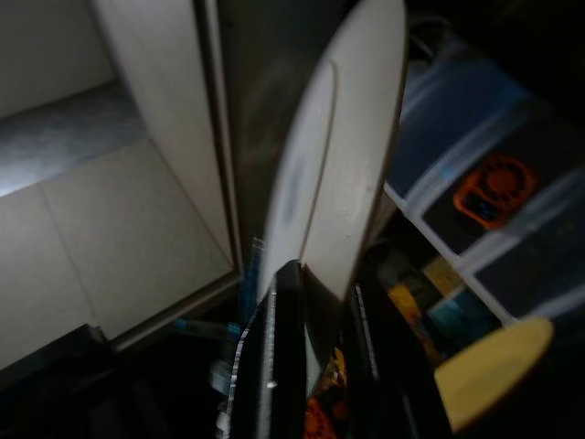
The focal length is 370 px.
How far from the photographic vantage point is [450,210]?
481 millimetres

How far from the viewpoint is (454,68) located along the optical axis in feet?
1.64

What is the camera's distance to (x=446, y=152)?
47.0 centimetres

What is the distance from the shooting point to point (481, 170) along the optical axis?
449 mm

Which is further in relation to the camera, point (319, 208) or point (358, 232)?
point (319, 208)

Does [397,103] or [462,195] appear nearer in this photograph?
[397,103]

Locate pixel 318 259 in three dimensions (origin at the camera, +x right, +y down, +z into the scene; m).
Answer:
(0.007, 0.013, 0.103)

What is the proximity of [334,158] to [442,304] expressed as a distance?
627 millimetres

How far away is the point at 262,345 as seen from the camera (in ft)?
0.24

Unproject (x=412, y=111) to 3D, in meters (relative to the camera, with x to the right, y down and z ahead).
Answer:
(0.160, -0.138, 0.497)

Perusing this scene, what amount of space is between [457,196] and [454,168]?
0.115 feet

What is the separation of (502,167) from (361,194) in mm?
421

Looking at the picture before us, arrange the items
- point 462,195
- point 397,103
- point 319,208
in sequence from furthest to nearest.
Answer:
point 462,195, point 319,208, point 397,103

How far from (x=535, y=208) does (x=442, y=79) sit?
0.671 ft

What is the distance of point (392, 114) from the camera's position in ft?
0.26

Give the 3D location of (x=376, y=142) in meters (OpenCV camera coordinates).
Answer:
(0.019, -0.017, 0.087)

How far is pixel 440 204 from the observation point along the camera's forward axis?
1.598 ft

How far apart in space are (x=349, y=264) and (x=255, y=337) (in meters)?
0.03

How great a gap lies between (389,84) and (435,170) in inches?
16.79

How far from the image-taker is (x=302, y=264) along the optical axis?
11.7cm

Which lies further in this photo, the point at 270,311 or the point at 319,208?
the point at 319,208

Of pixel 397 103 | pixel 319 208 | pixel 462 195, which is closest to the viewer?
pixel 397 103

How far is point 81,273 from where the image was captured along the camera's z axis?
115.8 centimetres
